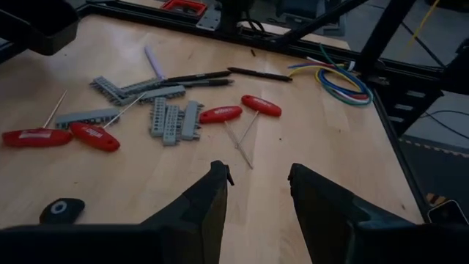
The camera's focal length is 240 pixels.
**What's the camera's distance to the red handle near 253,102?
[1] 114.6 centimetres
[2] 43.2 centimetres
[3] 70.4 centimetres
[4] 26.5 centimetres**
2

**Where does the red T-handled driver near 39,138 sit laterally compared with the fingertips?
[1] left 26.9 centimetres
[2] right 26.9 centimetres**
1

**How far past the fingertips, in the pointing direction, is the red T-handled driver near 39,138?
[1] 5.0 centimetres
[2] 2.6 centimetres
[3] 9.8 centimetres
[4] 19.1 centimetres**
4

